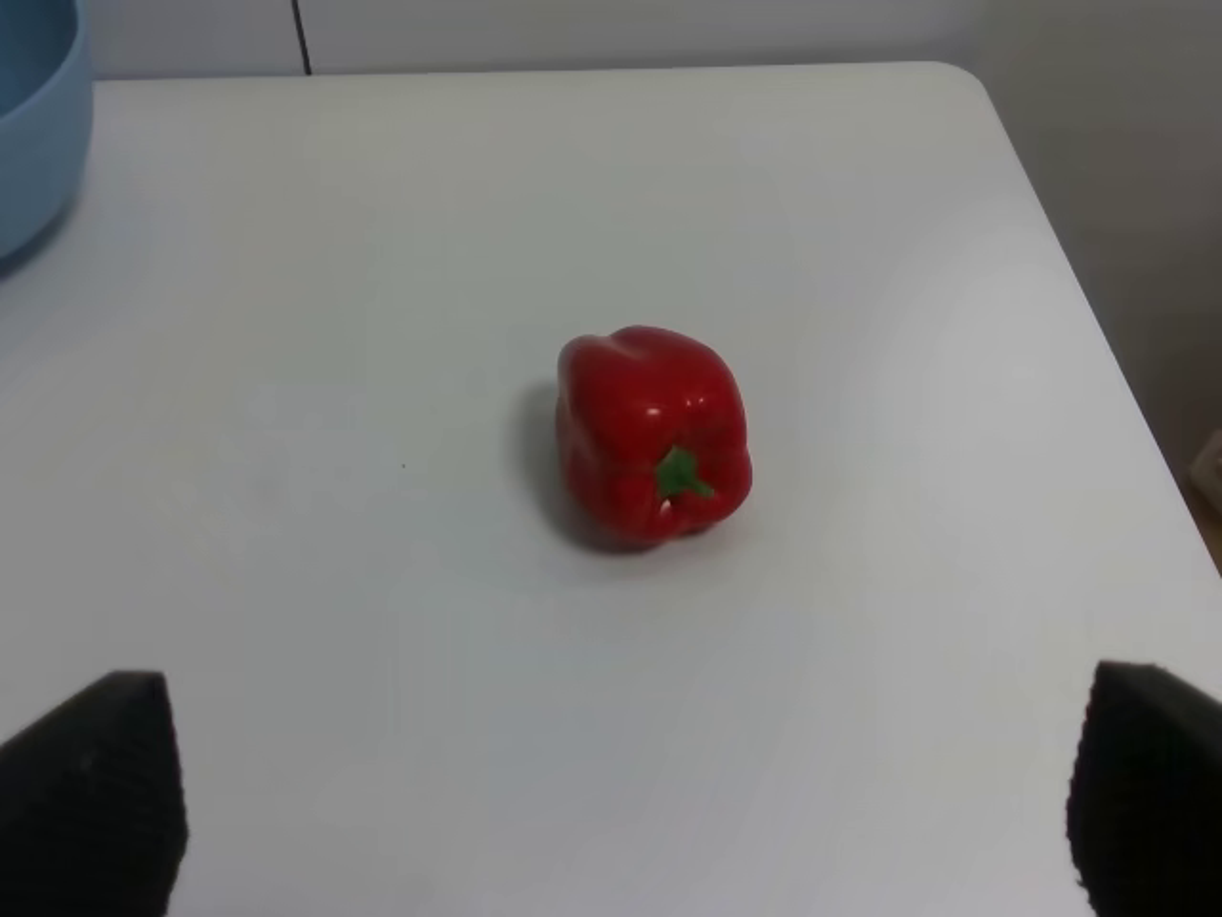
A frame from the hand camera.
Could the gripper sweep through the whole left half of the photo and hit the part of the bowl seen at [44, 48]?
Yes

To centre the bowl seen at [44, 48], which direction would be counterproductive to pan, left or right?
Right

